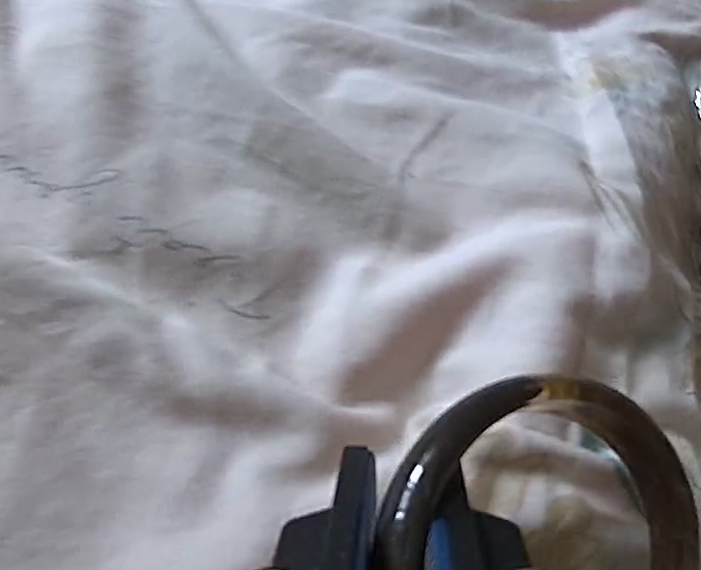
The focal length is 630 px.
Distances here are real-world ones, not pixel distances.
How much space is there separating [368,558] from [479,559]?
0.056 feet

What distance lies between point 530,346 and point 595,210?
5.1 centimetres

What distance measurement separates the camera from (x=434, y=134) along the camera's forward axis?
197 millimetres

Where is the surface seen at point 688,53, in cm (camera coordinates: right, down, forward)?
(15.6, -11.0, 24.9)

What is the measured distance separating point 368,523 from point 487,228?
106mm

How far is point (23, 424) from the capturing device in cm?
13.6

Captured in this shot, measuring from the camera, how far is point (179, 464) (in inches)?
5.46

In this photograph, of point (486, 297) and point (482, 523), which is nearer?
point (482, 523)

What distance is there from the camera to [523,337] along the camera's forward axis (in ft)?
0.501

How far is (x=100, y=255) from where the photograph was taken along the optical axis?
0.163 m

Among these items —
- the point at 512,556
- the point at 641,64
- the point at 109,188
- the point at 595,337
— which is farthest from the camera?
the point at 641,64

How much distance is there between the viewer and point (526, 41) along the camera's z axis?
237mm

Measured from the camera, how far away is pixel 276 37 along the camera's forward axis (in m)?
0.219

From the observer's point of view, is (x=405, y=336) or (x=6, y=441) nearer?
(x=6, y=441)

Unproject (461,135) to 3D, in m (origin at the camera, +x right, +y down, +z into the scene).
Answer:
(0.035, -0.048, 0.196)

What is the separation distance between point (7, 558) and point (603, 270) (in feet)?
0.555

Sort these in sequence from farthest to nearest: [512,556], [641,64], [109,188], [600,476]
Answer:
[641,64], [109,188], [600,476], [512,556]

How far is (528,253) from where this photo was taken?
0.542ft

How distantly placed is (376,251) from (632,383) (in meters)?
0.080

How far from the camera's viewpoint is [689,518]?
0.377ft

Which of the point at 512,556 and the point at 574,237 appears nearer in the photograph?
the point at 512,556

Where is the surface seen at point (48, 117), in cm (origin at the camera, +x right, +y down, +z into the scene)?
(-9.9, -5.4, 18.3)

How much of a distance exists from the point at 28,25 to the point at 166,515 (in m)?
0.188
